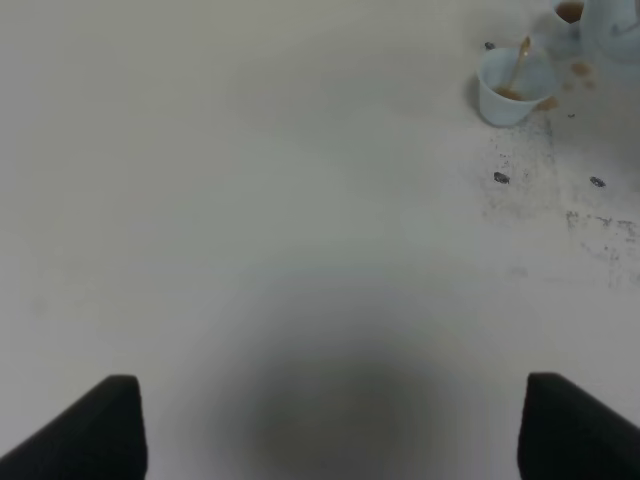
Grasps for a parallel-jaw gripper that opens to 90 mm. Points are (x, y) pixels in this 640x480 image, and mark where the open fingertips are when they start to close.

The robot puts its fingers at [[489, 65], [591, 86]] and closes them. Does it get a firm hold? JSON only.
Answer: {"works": false, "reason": "slips"}

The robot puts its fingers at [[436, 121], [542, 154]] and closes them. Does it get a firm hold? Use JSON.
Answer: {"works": false, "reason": "slips"}

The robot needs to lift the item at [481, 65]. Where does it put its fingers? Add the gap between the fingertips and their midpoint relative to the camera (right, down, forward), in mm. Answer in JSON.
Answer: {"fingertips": [[455, 84], [555, 120]], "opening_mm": 79, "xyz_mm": [136, -108, 465]}

